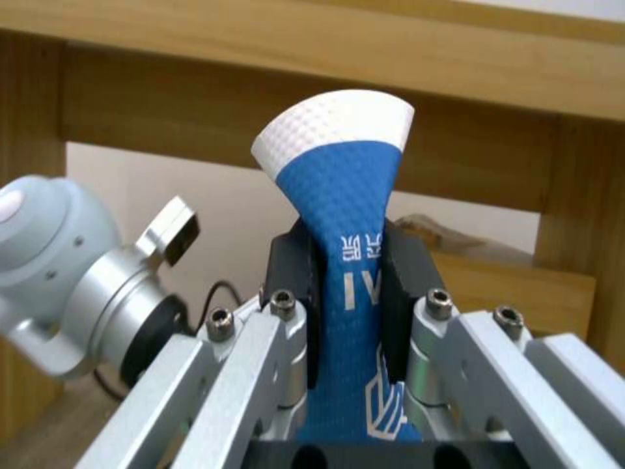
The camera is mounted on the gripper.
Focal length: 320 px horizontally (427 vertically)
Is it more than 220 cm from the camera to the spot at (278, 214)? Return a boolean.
False
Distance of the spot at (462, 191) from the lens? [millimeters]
About 831 mm
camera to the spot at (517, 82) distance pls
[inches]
About 18.0 in
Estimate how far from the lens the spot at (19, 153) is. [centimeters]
About 65.6 cm
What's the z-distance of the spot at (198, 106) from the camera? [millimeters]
About 782 mm
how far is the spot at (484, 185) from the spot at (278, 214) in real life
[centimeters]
About 65.9 cm
